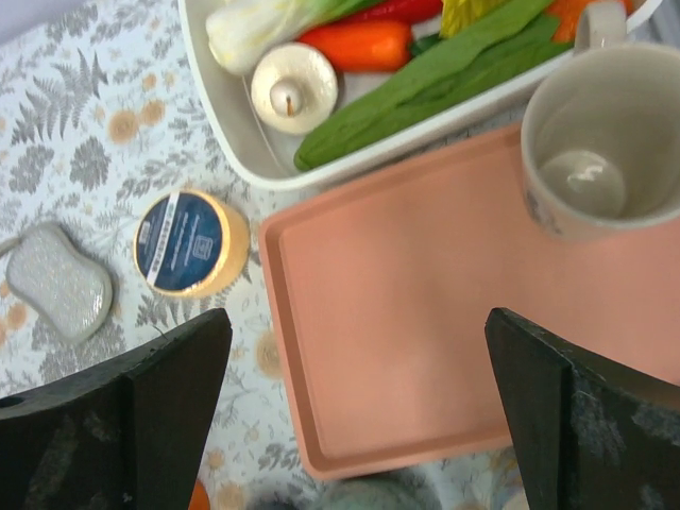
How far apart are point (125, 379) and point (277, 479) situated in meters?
0.372

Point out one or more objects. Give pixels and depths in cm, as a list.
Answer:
- pink tray [437, 287]: 37.3 cm
- upright beige mug [628, 139]: 29.1 cm

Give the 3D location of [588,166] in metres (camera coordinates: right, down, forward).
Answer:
(0.189, -0.068, 0.341)

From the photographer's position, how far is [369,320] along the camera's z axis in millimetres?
389

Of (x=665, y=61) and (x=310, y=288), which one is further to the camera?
(x=310, y=288)

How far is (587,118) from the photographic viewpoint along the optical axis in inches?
11.28

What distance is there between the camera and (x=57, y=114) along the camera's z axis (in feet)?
1.841

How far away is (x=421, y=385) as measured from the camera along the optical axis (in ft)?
1.204

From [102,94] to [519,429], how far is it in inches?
22.84

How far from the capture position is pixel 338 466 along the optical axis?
36.3cm

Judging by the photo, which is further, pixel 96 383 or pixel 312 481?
pixel 312 481

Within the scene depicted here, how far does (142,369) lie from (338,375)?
310 mm

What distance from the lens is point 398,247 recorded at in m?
0.388

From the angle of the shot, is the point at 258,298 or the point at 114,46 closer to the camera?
the point at 258,298

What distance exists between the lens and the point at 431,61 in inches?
13.70

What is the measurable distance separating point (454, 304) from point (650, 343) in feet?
0.467

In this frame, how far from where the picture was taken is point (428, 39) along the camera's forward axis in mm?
385

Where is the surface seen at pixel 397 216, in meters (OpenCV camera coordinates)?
(0.050, -0.033, 0.391)
